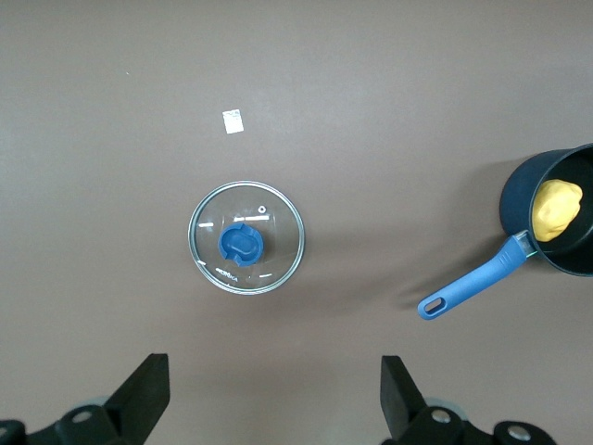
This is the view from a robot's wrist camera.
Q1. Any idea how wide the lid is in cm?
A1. Roughly 17.2 centimetres.

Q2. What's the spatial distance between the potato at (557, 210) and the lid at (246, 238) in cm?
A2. The distance is about 42.3 centimetres.

